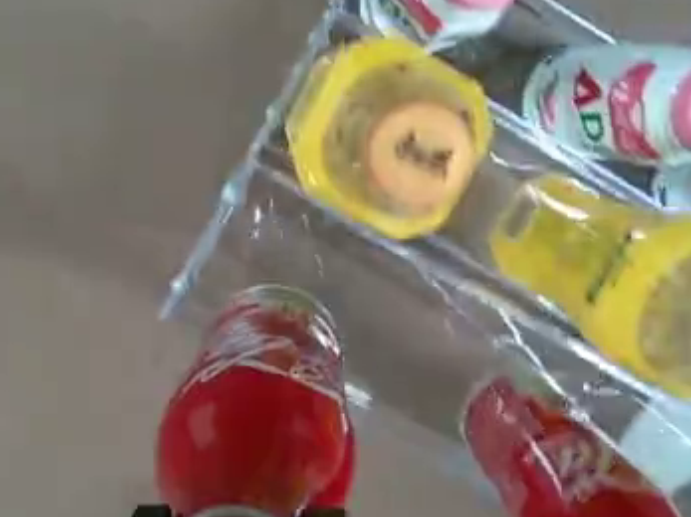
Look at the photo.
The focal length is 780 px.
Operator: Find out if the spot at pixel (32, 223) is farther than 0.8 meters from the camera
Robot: no
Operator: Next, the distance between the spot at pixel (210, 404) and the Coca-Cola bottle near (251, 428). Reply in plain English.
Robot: Just about 0.015 meters.
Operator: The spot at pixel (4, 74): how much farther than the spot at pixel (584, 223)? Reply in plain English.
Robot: It's 0.144 meters deeper.
